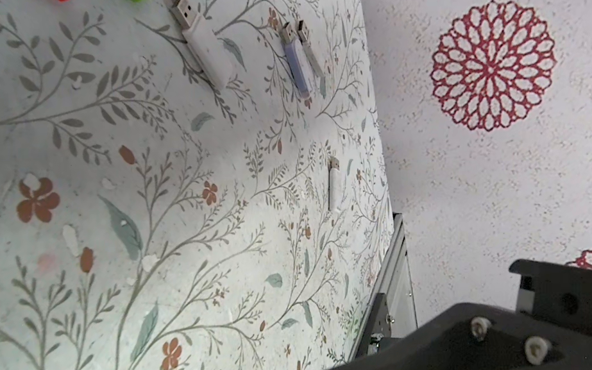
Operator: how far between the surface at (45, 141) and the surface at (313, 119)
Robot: 0.280 m
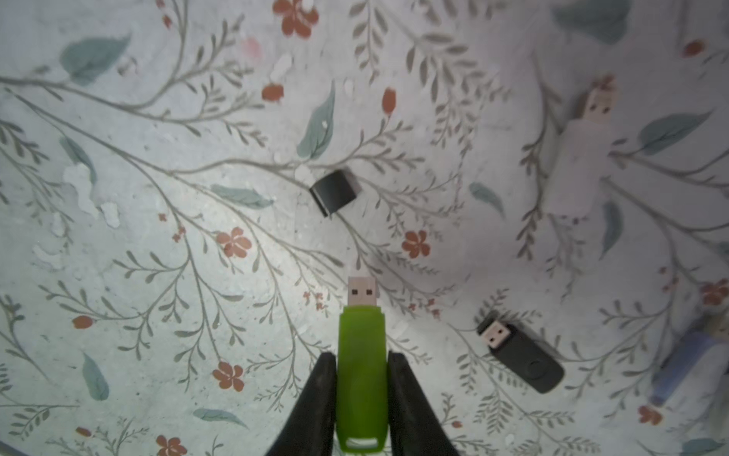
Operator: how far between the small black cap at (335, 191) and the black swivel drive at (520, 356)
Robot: 0.126 m
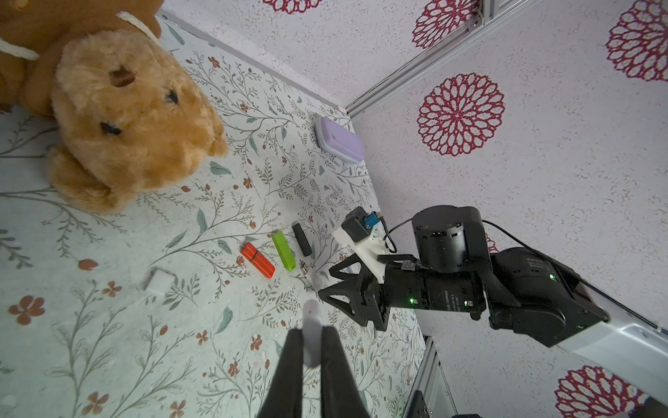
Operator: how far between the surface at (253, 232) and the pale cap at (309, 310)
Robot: 0.241 m
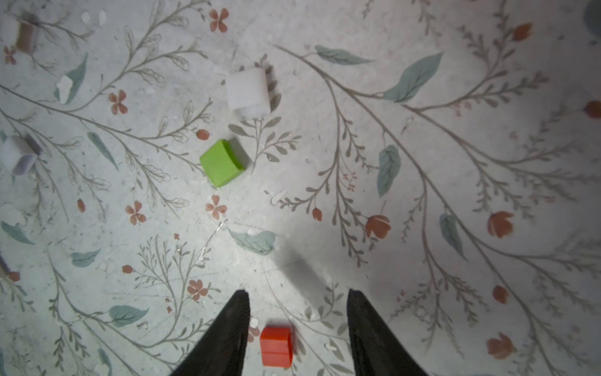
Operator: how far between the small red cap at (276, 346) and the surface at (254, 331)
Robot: 0.016 m
